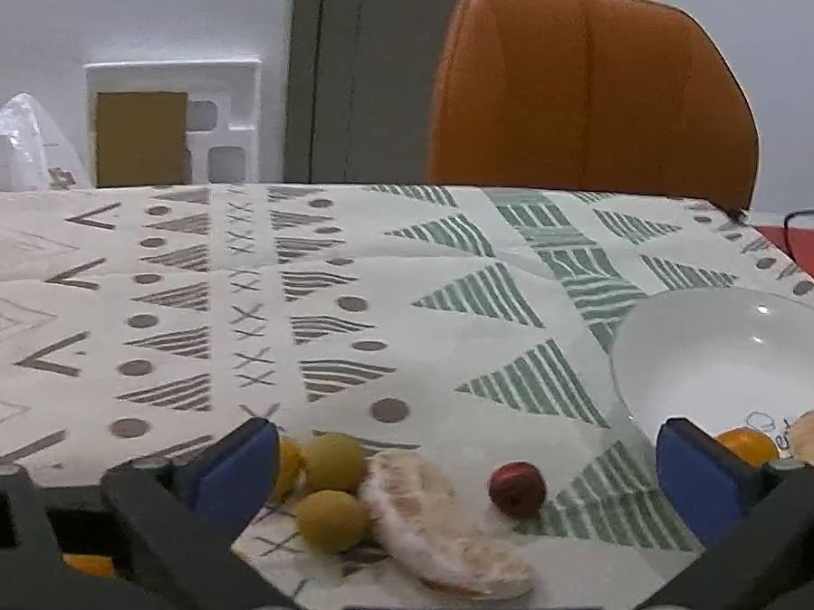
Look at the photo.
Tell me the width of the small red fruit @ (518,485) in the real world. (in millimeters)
Best guess: 25 millimeters.
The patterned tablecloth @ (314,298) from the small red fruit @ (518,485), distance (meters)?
It comes to 0.182 meters.
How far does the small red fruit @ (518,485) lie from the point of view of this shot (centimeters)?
The small red fruit @ (518,485) sits about 27.4 centimeters away.
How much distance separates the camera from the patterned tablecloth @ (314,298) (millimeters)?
396 millimeters from the camera.
